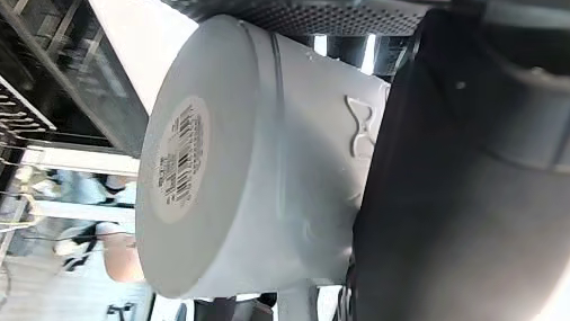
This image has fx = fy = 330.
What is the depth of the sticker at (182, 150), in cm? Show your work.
Physical size ≈ 3.0 cm
Endpoints: (171, 222), (192, 96)
Size in pixels = √((192 - 171)² + (222 - 96)²) = 128 px
Depth = focal length · physical size / size in pixels = 330 · 3.0 / 128 = 7.7 cm
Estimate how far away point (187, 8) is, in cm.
7.8
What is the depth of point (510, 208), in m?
0.052
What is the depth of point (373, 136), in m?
0.079
